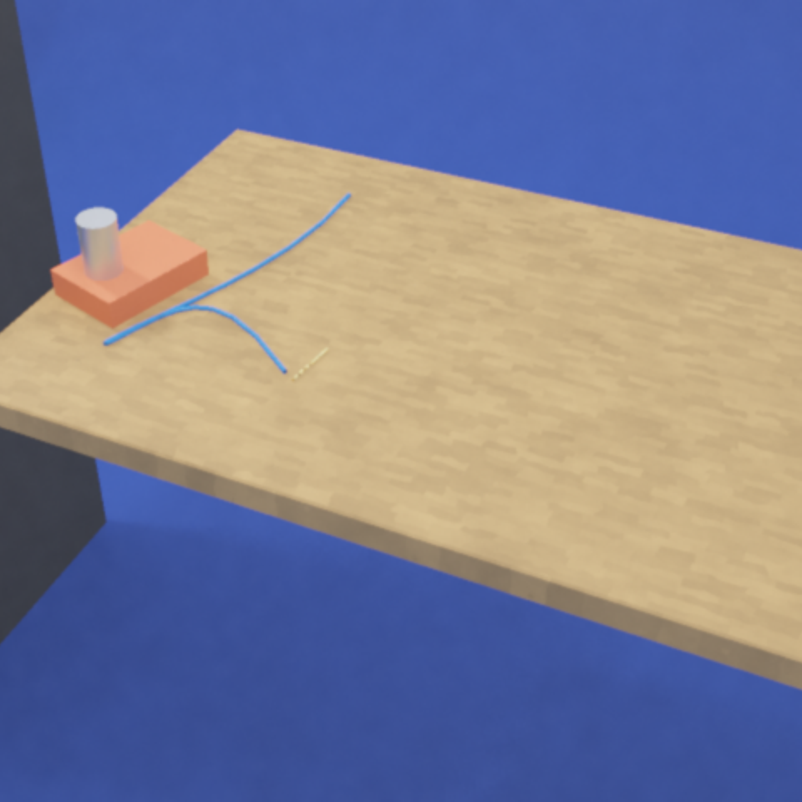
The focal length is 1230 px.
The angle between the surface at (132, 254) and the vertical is 89°.
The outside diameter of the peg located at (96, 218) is 3.6 cm.
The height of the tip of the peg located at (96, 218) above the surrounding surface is 5.6 cm.
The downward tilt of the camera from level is 39°.
